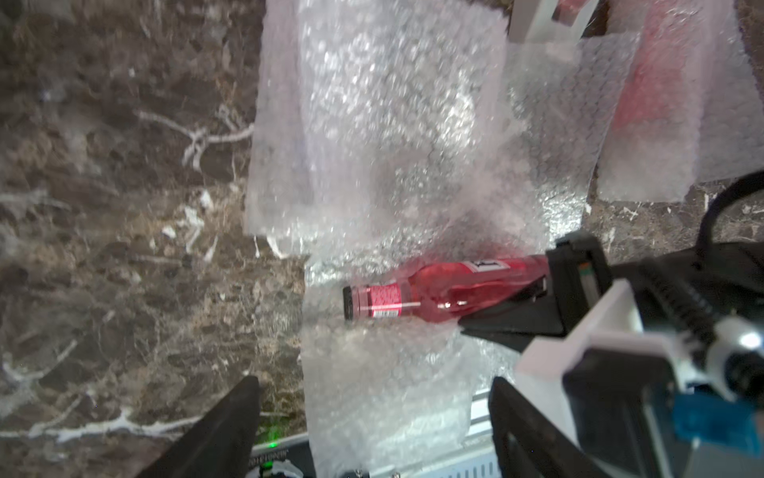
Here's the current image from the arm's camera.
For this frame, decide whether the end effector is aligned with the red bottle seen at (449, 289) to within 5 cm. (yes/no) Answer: No
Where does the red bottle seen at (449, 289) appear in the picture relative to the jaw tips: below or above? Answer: Above
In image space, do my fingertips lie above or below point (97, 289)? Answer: Below
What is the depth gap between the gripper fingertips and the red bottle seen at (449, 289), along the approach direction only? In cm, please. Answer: Approximately 12.9 cm
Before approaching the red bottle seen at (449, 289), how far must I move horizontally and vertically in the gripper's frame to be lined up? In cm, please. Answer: 6.7 cm right / 5.6 cm down
